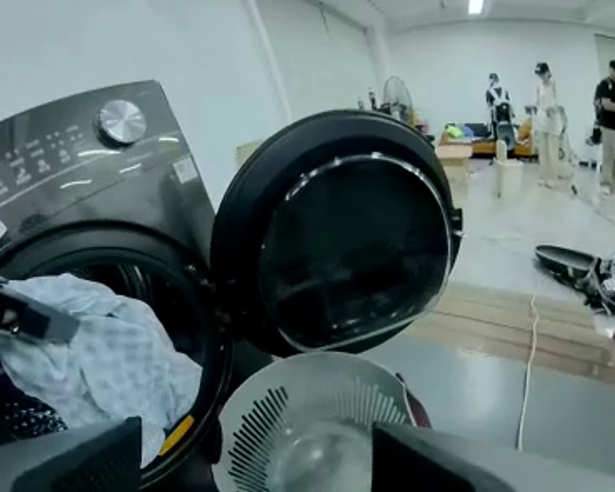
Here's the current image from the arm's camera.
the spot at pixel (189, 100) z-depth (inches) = 48.1
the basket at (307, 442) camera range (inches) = 20.8
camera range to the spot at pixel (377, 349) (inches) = 31.7
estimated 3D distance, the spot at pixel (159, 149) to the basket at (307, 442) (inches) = 28.5
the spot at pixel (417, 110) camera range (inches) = 188.4
